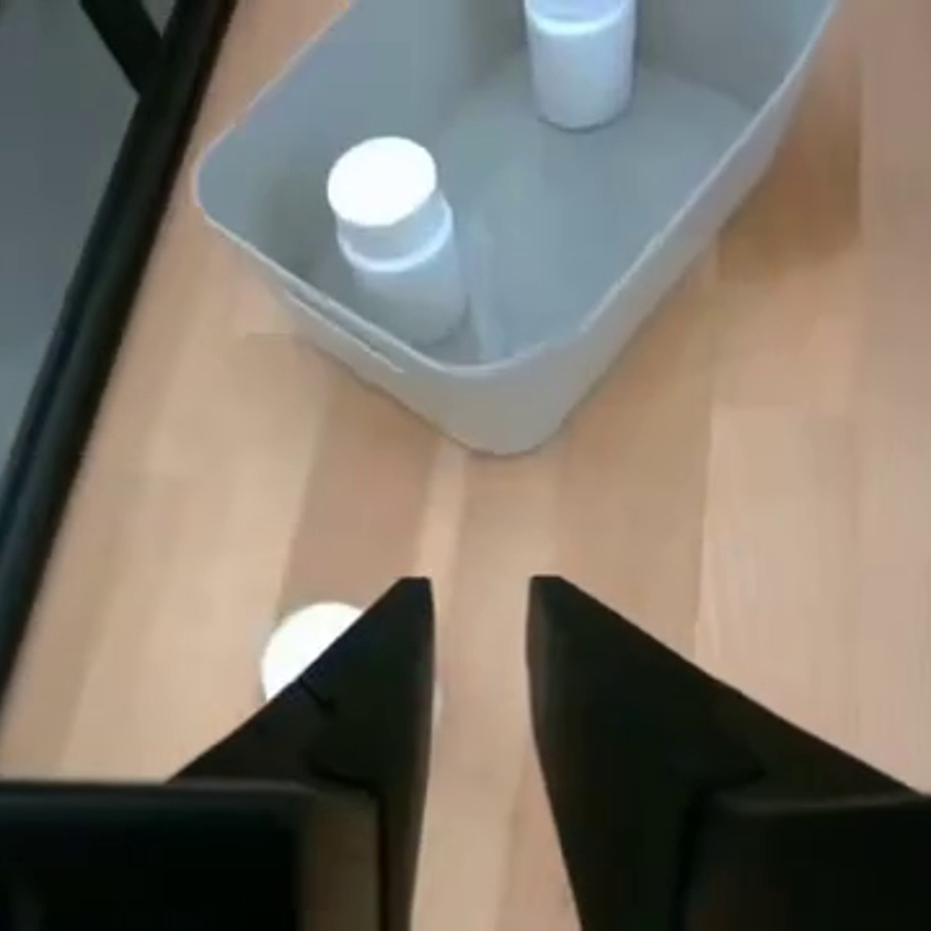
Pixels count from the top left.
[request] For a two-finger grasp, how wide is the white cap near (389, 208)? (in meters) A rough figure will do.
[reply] 0.03 m
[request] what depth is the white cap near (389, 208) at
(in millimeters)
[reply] 262 mm
